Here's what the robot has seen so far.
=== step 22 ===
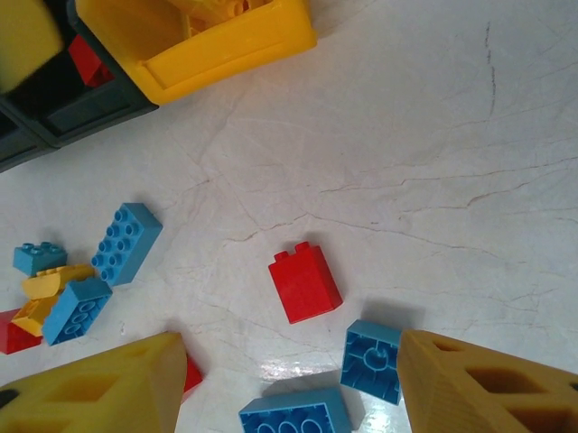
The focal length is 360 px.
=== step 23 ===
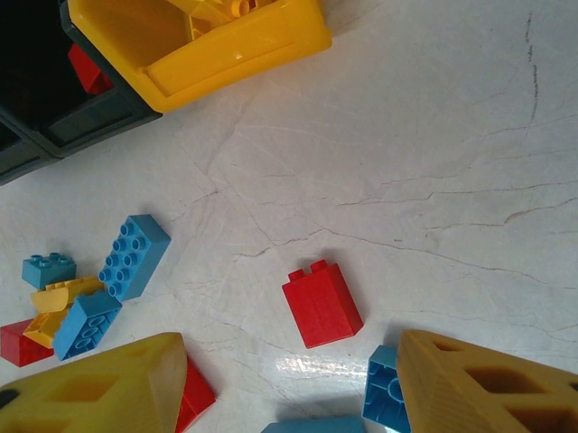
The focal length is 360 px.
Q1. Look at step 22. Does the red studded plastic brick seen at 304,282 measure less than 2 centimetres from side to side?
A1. No

